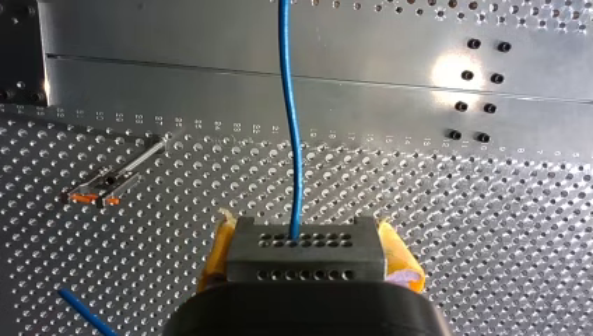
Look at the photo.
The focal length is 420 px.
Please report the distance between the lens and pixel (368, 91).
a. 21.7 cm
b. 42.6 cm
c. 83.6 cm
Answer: b. 42.6 cm
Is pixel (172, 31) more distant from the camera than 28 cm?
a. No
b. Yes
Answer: b. Yes
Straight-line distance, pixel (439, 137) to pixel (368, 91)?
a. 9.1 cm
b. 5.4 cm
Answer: a. 9.1 cm
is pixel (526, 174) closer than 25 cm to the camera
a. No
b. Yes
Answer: a. No
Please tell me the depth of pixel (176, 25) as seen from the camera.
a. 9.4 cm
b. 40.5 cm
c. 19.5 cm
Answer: b. 40.5 cm
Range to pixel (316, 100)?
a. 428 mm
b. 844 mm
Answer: a. 428 mm
